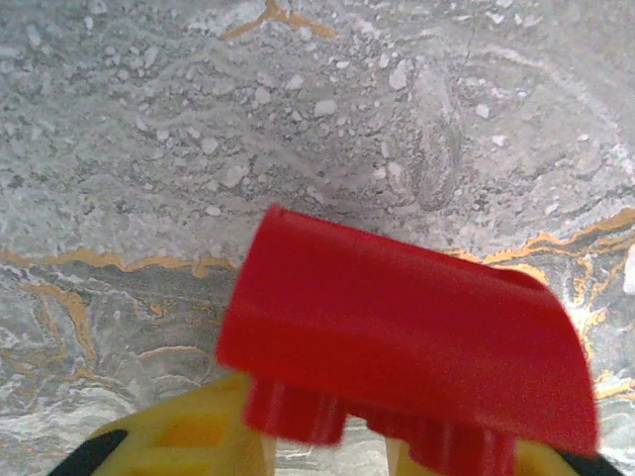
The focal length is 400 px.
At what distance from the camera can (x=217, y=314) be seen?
0.295ft

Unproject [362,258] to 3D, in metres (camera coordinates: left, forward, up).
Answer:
(-0.007, 0.064, -0.003)

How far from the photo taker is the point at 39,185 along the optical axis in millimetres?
83

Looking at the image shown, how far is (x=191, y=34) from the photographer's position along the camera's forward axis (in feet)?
0.25

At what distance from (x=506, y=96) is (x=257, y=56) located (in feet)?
0.16

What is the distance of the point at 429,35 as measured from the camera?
76mm

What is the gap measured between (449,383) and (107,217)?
0.07 m

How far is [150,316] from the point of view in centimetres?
9.0

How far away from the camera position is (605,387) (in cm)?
9.4

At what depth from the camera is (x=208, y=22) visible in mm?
75

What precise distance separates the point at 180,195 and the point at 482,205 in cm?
6.4

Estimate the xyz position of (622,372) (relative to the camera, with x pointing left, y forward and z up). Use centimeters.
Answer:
(-7.3, 9.3, -3.2)

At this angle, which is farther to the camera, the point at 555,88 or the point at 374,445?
the point at 374,445

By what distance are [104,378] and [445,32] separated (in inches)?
4.18

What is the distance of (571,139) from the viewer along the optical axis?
0.08m

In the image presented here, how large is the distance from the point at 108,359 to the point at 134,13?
74 millimetres

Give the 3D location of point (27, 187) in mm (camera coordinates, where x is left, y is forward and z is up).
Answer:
(61, 83, 11)

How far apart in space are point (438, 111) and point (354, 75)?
0.02 m

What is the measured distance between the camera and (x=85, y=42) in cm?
7.6
